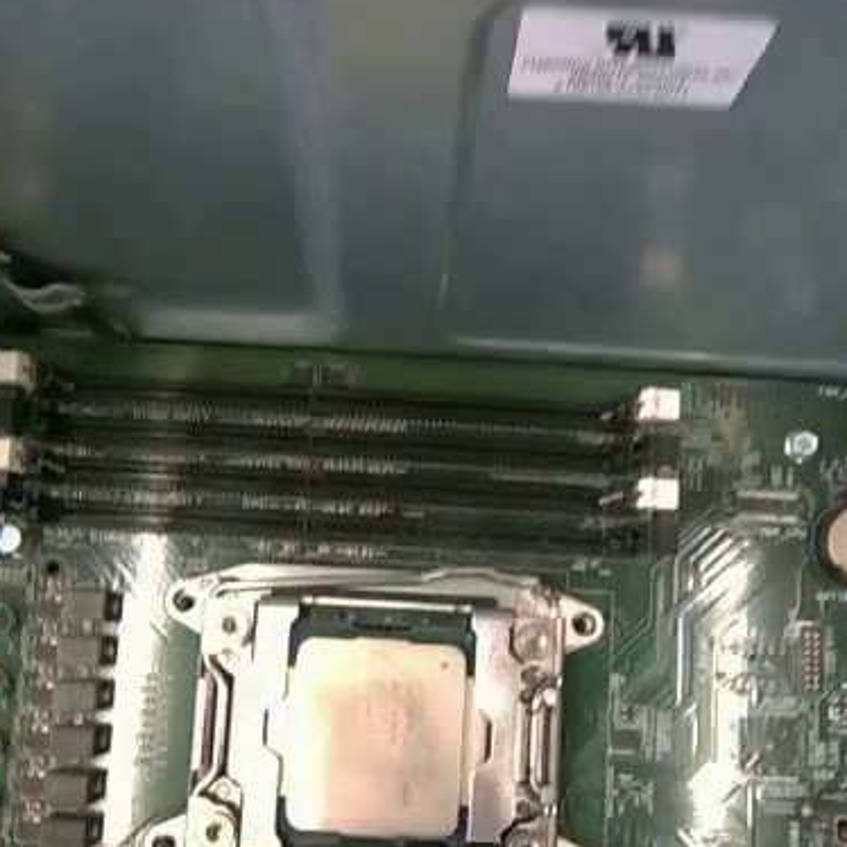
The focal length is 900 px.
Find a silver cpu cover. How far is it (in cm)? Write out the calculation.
Pixel: (381, 703)
Endpoints: (195, 729), (557, 743)
Size in the image = √((557 - 195)² + (743 - 729)²) = 362 px
Actual size ≈ 8.2 cm
Distance = focal length × actual size / size in the image = 900 × 8.2 / 362 = 20.4 cm
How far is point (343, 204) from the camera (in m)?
0.15
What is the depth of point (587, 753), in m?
0.21
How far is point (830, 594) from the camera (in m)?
0.21
